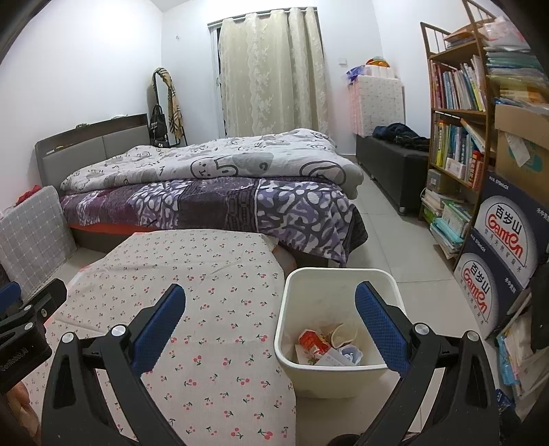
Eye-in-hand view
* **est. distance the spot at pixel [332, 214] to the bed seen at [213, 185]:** 398 millimetres
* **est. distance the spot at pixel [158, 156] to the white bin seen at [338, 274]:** 1791 millimetres
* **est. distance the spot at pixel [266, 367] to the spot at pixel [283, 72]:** 2678 millimetres
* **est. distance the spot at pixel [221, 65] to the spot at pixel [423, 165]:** 2592 millimetres
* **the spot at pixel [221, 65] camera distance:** 2099 millimetres
